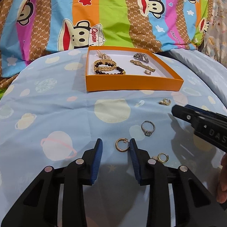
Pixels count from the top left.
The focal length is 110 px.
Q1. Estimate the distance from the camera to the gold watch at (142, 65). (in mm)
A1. 278

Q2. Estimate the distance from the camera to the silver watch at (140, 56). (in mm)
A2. 305

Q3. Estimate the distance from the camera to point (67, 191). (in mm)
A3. 47

